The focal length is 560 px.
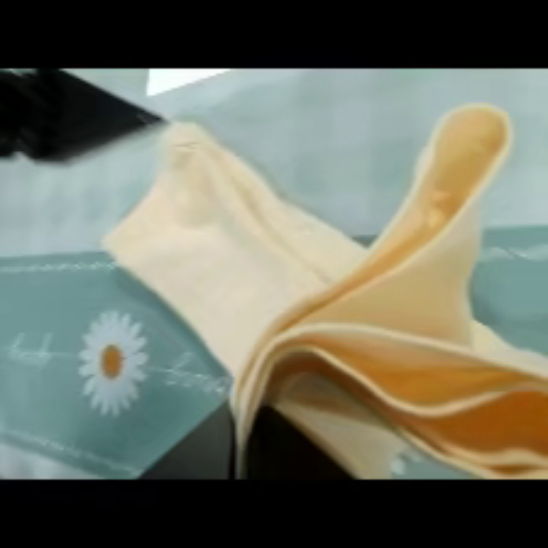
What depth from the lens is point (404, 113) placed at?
43.5 centimetres

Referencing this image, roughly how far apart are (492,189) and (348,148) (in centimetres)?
12.1

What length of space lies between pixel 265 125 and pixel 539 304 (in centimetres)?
28.0

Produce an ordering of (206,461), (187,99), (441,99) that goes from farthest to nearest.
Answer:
(187,99)
(441,99)
(206,461)

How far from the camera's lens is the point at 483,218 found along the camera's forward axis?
395 millimetres

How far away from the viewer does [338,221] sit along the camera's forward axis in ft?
1.499

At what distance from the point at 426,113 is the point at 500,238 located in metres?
0.112

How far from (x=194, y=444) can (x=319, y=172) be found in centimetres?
36.5

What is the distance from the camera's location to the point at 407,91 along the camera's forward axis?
1.434 feet

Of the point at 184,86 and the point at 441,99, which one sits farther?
the point at 184,86

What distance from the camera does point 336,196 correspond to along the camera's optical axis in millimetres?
461

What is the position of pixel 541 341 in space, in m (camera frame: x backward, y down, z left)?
(-0.363, 0.024, -0.196)

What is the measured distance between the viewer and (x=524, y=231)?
37.9 cm

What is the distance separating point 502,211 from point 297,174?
171mm

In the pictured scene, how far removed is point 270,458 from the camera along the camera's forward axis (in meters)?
0.147

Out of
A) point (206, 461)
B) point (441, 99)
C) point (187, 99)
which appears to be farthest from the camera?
point (187, 99)

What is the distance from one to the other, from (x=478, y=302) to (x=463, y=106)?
0.471 ft

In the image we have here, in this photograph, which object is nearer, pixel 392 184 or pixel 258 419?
pixel 258 419

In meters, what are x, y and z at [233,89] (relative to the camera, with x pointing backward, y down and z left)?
(-0.547, -0.210, 0.004)

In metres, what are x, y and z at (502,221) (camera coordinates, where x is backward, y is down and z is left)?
(-0.388, -0.057, -0.183)

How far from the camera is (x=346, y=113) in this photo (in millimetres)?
467

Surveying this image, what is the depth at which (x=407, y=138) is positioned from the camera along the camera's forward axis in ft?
1.412

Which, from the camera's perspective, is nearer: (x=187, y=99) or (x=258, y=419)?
(x=258, y=419)
